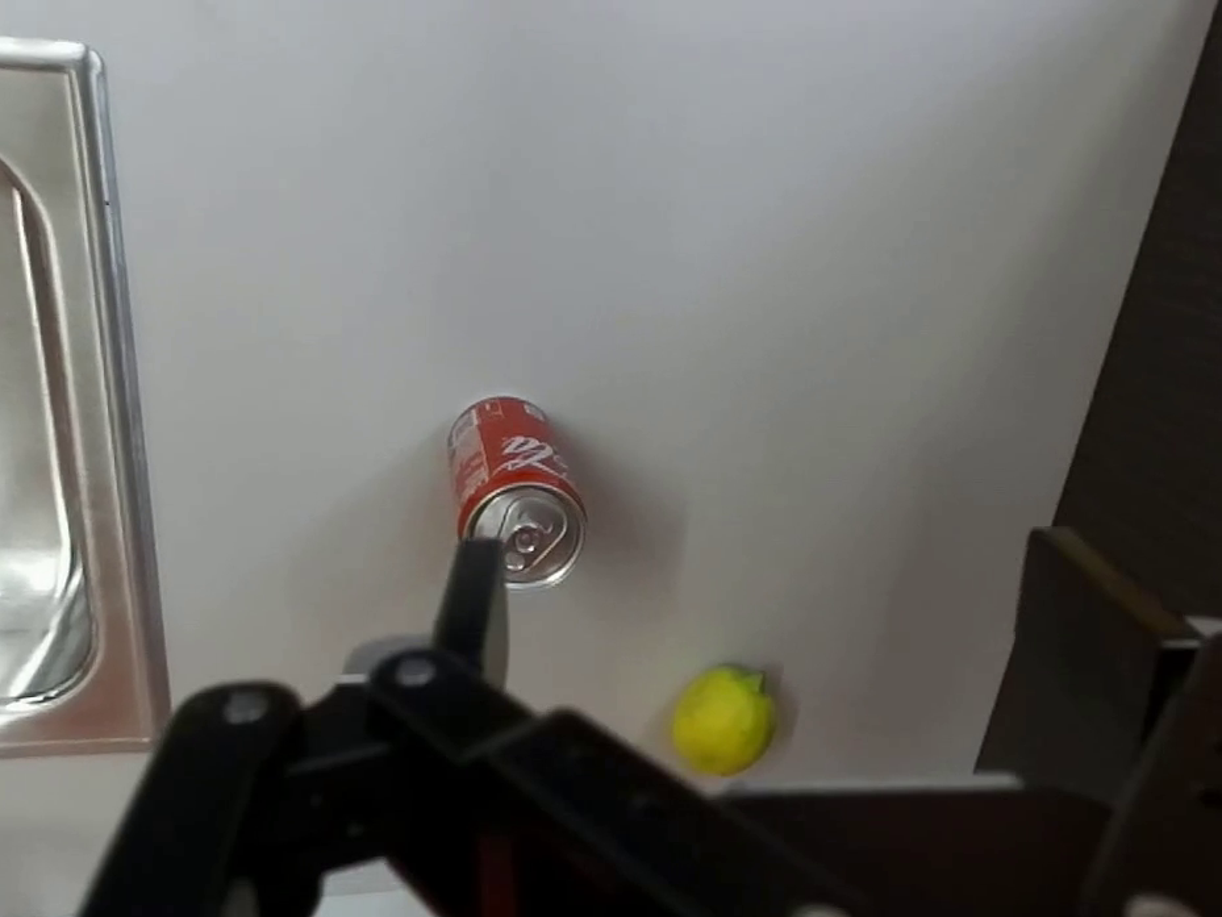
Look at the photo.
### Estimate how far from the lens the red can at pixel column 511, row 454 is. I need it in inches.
16.8 in from the camera.

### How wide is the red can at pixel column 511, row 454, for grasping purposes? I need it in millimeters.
54 mm, roughly.

